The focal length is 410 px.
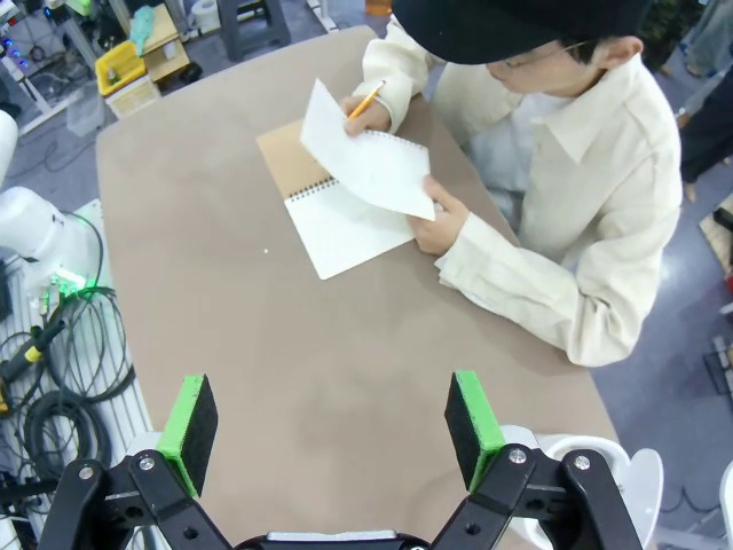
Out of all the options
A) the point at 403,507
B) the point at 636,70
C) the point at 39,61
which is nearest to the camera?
the point at 636,70

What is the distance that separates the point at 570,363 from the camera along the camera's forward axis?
537 millimetres

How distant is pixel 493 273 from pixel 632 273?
186mm

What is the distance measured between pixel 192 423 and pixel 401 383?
443 mm

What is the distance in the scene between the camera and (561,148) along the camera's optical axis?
1.532 feet

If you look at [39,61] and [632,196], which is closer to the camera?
[632,196]

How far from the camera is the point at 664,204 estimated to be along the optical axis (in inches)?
15.56

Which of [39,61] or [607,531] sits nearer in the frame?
[607,531]

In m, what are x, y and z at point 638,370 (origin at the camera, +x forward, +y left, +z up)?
(1.411, -1.094, -0.343)

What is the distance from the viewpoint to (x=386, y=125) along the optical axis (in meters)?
0.61

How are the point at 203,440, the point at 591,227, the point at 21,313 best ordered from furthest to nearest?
1. the point at 21,313
2. the point at 591,227
3. the point at 203,440

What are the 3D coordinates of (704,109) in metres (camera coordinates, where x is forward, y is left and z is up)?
(1.160, -1.356, 0.707)

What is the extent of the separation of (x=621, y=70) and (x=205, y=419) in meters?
0.50

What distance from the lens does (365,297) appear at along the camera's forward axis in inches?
22.34

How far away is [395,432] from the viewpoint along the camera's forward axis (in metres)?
0.51

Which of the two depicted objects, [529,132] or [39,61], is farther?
[39,61]

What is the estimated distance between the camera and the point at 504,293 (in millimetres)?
514

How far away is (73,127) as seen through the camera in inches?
72.04

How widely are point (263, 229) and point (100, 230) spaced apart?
429 millimetres

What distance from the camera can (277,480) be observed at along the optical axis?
49.2 centimetres

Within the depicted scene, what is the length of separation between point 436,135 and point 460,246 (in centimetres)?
23.7

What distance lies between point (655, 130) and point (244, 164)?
59.0 cm

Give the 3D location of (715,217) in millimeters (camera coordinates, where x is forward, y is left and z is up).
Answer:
(1593, -1801, 354)
